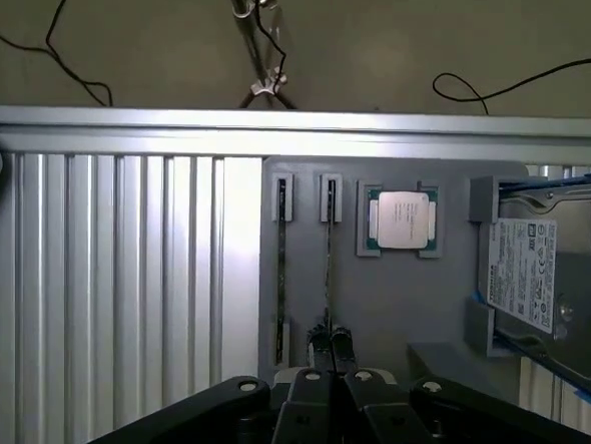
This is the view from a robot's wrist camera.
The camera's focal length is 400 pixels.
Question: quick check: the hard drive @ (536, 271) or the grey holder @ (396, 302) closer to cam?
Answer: the hard drive

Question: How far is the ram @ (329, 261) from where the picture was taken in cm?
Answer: 30.2 cm

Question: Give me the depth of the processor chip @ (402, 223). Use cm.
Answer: 29.0 cm

